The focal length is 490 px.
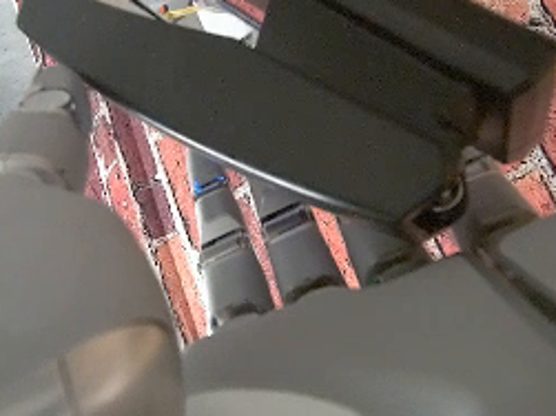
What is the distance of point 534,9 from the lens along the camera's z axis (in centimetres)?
56.8

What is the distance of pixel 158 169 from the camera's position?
31.40 inches

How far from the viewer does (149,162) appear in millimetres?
805

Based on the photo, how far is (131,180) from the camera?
32.14 inches

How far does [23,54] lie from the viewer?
1200 mm
